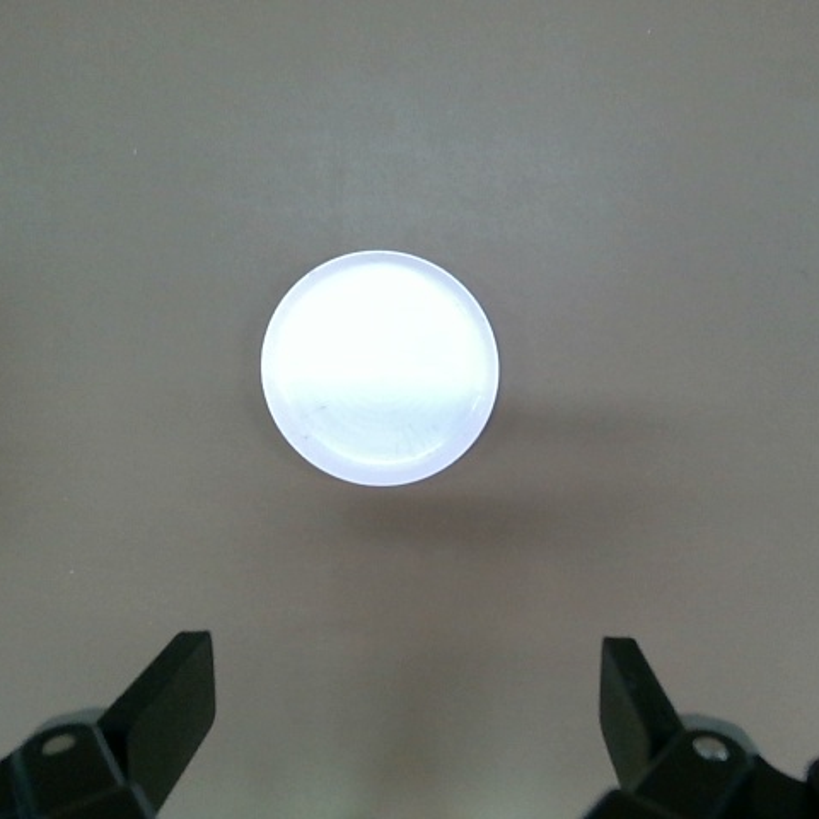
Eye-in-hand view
the round white plate located at x=381, y=367 alignment move from the tool axis: Left by 4.5 cm, then up by 5.3 cm.
tool tip to the round white plate located at x=381, y=367 along axis: 37.1 cm.
